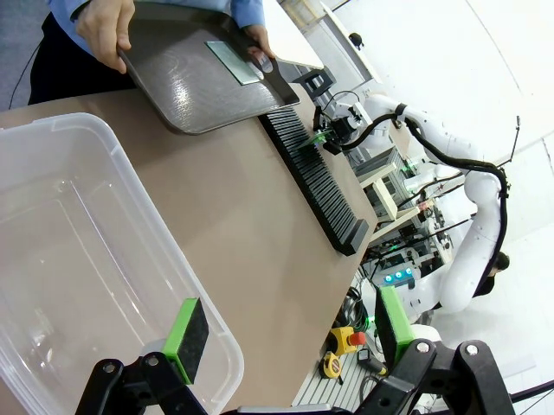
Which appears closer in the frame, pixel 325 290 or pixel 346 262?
pixel 325 290

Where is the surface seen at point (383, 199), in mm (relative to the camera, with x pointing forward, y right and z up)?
(2121, 744, 90)

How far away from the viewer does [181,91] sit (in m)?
0.447

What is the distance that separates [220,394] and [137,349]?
0.389ft

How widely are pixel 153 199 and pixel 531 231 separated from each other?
4.978 meters

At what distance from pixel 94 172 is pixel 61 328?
0.179 meters

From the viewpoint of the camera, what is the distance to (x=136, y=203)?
301mm

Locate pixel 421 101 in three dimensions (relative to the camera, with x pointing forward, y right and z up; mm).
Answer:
(3595, 1860, 1430)

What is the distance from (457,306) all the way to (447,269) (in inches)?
6.20

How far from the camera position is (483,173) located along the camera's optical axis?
734 millimetres

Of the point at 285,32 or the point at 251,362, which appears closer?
the point at 251,362

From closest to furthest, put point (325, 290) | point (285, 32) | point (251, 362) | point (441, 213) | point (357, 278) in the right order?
point (251, 362) → point (325, 290) → point (357, 278) → point (285, 32) → point (441, 213)

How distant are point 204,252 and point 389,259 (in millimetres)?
2749

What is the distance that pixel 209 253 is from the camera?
1.547 ft

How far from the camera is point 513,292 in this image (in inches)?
121.68

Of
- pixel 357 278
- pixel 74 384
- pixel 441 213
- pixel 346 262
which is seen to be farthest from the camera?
pixel 441 213

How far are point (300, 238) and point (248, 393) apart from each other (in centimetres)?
36.3

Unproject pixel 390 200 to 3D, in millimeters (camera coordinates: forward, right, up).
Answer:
(2181, 826, 87)

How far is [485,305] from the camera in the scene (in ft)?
10.797

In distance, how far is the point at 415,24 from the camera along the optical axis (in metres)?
3.201

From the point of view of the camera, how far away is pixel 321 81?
3.793 m

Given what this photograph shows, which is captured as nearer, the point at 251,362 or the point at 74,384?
the point at 74,384

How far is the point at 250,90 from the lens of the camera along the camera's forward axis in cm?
62.7
